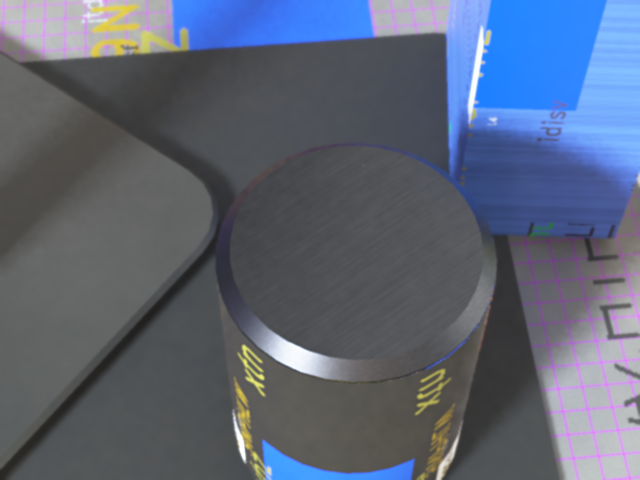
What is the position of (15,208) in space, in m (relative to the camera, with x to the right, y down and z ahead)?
(-0.110, -0.011, 0.450)

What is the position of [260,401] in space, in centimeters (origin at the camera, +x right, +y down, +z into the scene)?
(-1.6, 4.4, 33.9)

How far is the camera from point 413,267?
0.32 m

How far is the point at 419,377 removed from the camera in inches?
12.26

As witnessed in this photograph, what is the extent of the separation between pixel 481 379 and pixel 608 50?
0.399 feet

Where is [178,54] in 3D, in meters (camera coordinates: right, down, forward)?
(-0.057, -0.075, 0.503)

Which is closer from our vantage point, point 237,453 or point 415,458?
point 415,458

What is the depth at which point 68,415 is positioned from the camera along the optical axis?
41.6 cm

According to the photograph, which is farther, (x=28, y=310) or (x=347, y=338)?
(x=28, y=310)

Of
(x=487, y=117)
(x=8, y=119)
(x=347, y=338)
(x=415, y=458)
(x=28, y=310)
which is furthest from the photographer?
(x=8, y=119)

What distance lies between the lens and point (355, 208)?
0.33 meters

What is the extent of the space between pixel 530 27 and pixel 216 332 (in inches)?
6.04

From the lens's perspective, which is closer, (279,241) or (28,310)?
(279,241)

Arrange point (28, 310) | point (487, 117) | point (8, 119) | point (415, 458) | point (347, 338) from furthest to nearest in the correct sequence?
point (8, 119)
point (28, 310)
point (487, 117)
point (415, 458)
point (347, 338)

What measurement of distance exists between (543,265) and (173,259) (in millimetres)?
134

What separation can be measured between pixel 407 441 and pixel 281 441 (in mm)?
36

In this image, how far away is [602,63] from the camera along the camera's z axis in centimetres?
37.4

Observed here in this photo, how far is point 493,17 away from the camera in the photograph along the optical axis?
0.36m

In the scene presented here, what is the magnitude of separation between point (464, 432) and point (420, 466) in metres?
0.05

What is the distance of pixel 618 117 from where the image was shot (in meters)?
0.40

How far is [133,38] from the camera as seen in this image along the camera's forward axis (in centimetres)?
51.1

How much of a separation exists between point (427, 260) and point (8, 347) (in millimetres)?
168

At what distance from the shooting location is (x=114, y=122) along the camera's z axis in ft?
1.55
